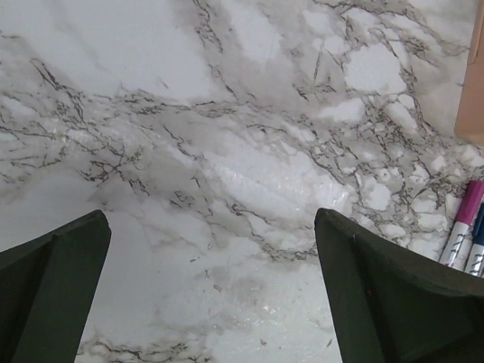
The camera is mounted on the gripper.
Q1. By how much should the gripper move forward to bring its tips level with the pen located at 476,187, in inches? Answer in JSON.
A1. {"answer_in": 3.9}

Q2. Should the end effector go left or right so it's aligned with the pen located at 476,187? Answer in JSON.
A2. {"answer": "right"}

